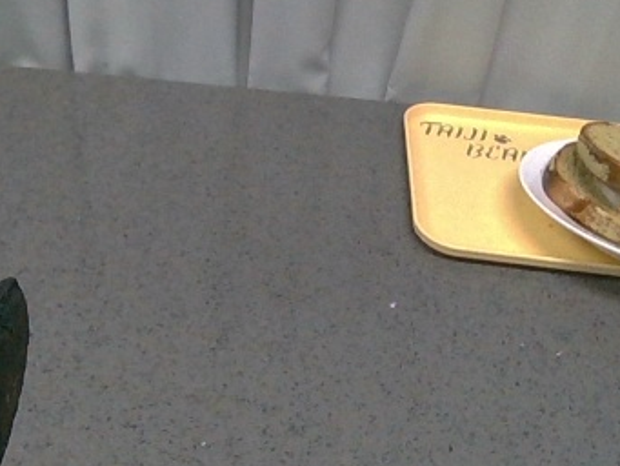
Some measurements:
1. In this photo, does pixel (399, 195) lie less than 40 centimetres from the point the shot was taken from?
no
2. What is the Euclidean distance between pixel (219, 206) and pixel (110, 39)? In cm, please.
about 25.7 centimetres
3. For this image, determine the depth of pixel (151, 454). In cm, please.
about 39.4 centimetres
4. depth of pixel (177, 226)
In cm, please.
about 55.8 centimetres
5. depth from camera for pixel (359, 426)
In cm, please.
about 42.1 centimetres
6. What depth would a depth sensor at the camera report for pixel (110, 39)? In cm, please.
about 71.7 centimetres
